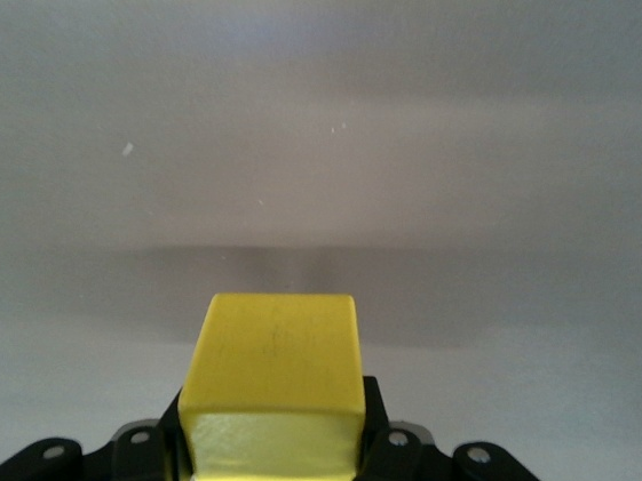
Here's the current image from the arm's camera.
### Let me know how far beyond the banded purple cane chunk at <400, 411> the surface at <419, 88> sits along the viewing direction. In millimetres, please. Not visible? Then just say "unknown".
unknown

